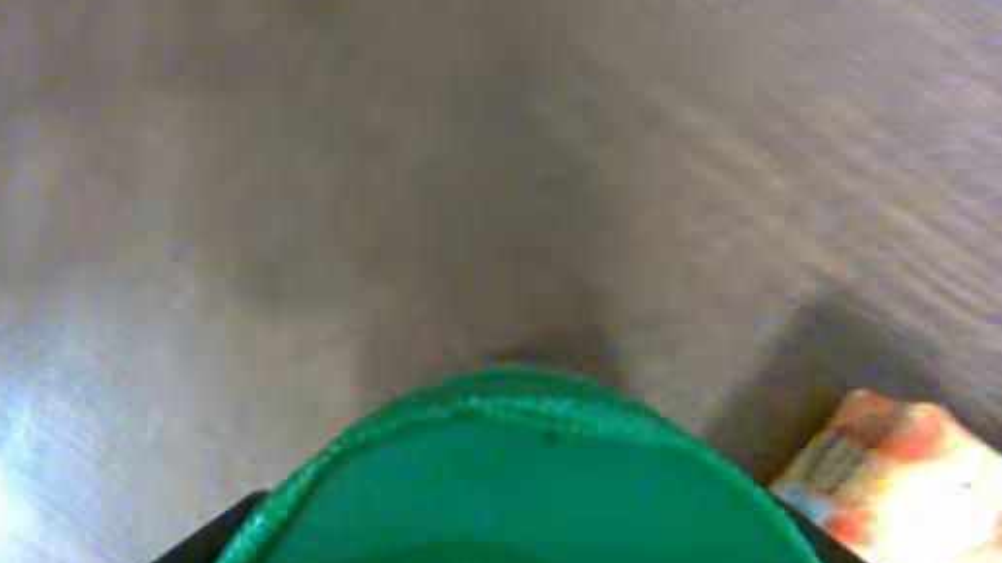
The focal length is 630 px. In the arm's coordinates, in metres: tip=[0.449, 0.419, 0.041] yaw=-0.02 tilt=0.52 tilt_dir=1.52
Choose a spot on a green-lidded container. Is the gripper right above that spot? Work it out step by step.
Green-lidded container: at (515, 523)
Going straight down, the gripper lands at: (497, 529)
Offset right in the image ≈ 0.002 m
Offset up in the image ≈ 0.010 m
Image right, in the arm's axes = (cos(yaw), sin(yaw)) = (cos(-0.02), sin(-0.02)) = (1.000, -0.020)
Image up, in the arm's axes = (-sin(yaw), cos(yaw)) = (0.020, 1.000)
Move = offset right × image right + offset up × image up = 0.002 × (1.000, -0.020) + 0.010 × (0.020, 1.000) = (0.002, 0.010) m
Goal = tip + move = (0.449, 0.419) + (0.002, 0.010) = (0.451, 0.429) m
Length of the move = √(0.002² + 0.010²) = 0.010 m
Lined up (within 0.02 m)? 0.010 < 0.02, so yes
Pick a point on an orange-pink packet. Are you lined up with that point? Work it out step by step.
Orange-pink packet: at (935, 505)
Going straight down, the gripper lands at: (497, 529)
Offset right in the image ≈ 0.079 m
Offset up in the image ≈ -0.001 m
Image right, in the arm's axes = (cos(yaw), sin(yaw)) = (cos(-0.02), sin(-0.02)) = (1.000, -0.020)
Image up, in the arm's axes = (-sin(yaw), cos(yaw)) = (0.020, 1.000)
Move = offset right × image right + offset up × image up = 0.079 × (1.000, -0.020) + (-0.001) × (0.020, 1.000) = (0.079, -0.003) m
Goal = tip + move = (0.449, 0.419) + (0.079, -0.003) = (0.528, 0.416) m
Length of the move = √(0.079² + (-0.003)²) = 0.079 m
Lined up (within 0.02 m)? 0.079 ≥ 0.02, so no
